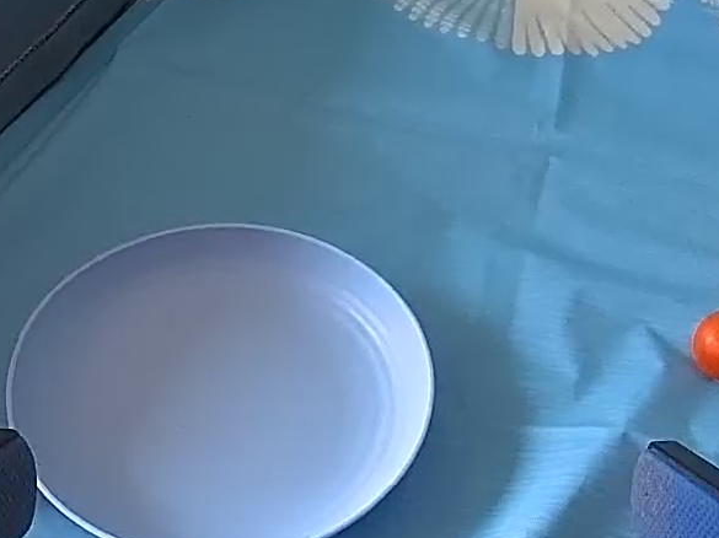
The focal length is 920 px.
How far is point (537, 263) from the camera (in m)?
0.506
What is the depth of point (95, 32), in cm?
67.5
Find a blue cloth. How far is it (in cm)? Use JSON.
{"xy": [551, 205], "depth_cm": 54.1}
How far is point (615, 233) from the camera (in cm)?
52.3
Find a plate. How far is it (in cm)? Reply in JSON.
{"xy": [216, 393], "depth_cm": 43.2}
